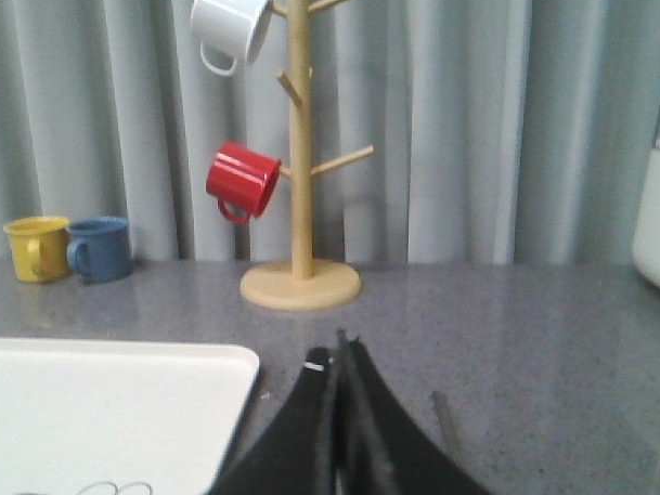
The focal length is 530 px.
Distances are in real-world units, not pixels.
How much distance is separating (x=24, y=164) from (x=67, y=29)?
0.200m

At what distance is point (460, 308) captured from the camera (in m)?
0.593

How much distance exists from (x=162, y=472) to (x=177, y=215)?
0.486 meters

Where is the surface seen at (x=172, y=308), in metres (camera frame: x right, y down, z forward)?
(-0.176, 0.068, 0.601)

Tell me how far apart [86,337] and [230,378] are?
0.586 ft

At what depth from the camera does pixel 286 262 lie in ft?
2.340

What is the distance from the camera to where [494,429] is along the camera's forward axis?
0.388 metres

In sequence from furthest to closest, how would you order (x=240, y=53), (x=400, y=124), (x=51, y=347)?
(x=400, y=124)
(x=240, y=53)
(x=51, y=347)

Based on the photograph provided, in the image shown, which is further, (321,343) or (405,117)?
(405,117)

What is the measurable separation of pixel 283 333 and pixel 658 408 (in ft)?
1.067

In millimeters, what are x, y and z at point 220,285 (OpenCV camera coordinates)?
(-138, 48, 671)

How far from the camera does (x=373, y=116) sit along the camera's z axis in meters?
0.688

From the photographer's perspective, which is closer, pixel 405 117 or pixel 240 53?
pixel 240 53

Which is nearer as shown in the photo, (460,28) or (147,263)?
(460,28)

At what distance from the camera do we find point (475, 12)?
0.654m

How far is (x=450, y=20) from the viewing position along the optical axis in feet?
2.111

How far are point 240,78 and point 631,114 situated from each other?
0.505 m

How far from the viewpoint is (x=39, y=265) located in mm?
676

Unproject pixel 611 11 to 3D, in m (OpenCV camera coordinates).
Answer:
(0.336, -0.281, 0.638)

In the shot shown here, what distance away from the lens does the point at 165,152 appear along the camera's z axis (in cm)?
74.4

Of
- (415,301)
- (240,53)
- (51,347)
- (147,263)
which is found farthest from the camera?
(147,263)

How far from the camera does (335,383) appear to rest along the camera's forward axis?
0.310 feet

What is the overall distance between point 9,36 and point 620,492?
0.829m
